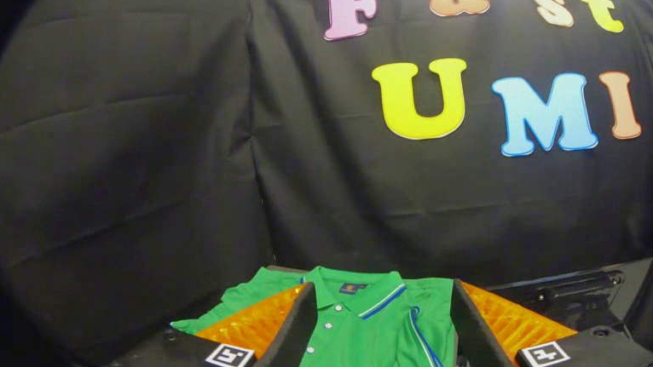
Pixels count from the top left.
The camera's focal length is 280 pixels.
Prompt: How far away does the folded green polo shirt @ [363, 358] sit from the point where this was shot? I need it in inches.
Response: 10 in

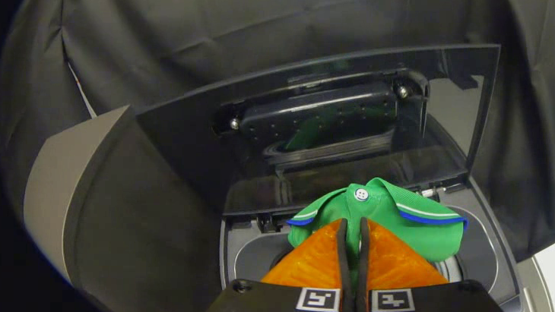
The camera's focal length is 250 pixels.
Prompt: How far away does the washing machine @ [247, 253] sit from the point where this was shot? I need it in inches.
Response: 14 in

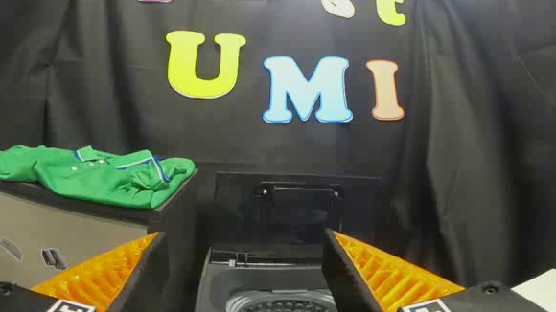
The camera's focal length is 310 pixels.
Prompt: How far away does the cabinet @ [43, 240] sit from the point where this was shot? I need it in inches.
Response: 13 in

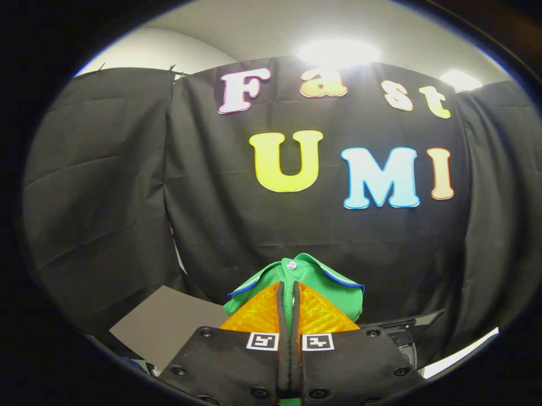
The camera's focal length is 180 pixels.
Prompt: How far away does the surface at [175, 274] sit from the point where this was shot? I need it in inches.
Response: 32 in

